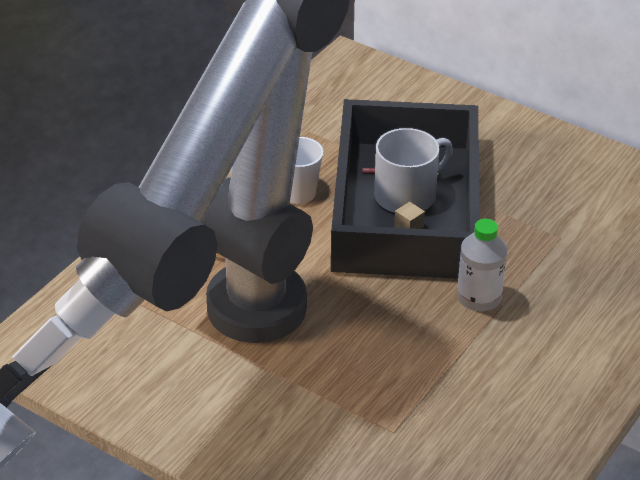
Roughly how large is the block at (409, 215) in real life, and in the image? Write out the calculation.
Physical span ~ 4.1 cm
Opposite edges: (395, 214), (423, 216)
Span in the image = sqrt((423 - 395)**2 + (216 - 214)**2) = 28 px
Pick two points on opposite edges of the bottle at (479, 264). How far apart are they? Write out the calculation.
Physical span ~ 5.8 cm
Opposite edges: (460, 263), (504, 267)
Span in the image = sqrt((504 - 460)**2 + (267 - 263)**2) = 44 px
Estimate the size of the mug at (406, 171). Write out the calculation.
Physical span ~ 12.3 cm
Opposite edges: (393, 211), (420, 130)
Span in the image = sqrt((420 - 393)**2 + (211 - 130)**2) = 85 px
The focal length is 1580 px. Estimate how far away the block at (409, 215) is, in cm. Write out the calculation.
Distance from the camera = focal length * physical span / span in the image = 1580 * 4.1 / 28 = 231.4 cm
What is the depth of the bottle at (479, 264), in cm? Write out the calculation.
Distance from the camera = focal length * physical span / span in the image = 1580 * 5.8 / 44 = 208.3 cm
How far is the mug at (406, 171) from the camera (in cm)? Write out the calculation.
Distance from the camera = focal length * physical span / span in the image = 1580 * 12.3 / 85 = 228.6 cm
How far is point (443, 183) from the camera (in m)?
2.31
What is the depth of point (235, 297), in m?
2.06
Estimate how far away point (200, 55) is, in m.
3.78
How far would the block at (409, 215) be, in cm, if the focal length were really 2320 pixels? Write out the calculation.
Distance from the camera = focal length * physical span / span in the image = 2320 * 4.1 / 28 = 339.7 cm
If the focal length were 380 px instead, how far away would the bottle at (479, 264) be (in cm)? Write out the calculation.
Distance from the camera = focal length * physical span / span in the image = 380 * 5.8 / 44 = 50.1 cm
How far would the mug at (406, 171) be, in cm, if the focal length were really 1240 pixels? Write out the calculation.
Distance from the camera = focal length * physical span / span in the image = 1240 * 12.3 / 85 = 179.4 cm
